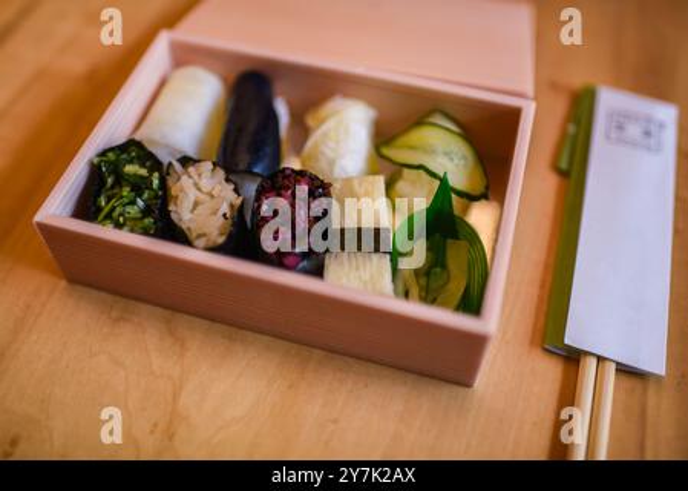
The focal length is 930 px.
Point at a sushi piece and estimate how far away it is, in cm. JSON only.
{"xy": [362, 220], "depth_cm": 41.1}
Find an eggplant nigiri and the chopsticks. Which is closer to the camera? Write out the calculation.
Eggplant nigiri: at (252, 128), depth ≈ 46.4 cm
Chopsticks: at (593, 407), depth ≈ 41.1 cm
Compare the depths: 41.1 < 46.4
Closer: chopsticks
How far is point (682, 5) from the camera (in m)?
0.60
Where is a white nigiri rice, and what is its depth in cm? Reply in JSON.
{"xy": [201, 201], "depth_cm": 41.2}
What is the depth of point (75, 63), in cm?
54.2
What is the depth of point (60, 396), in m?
0.41
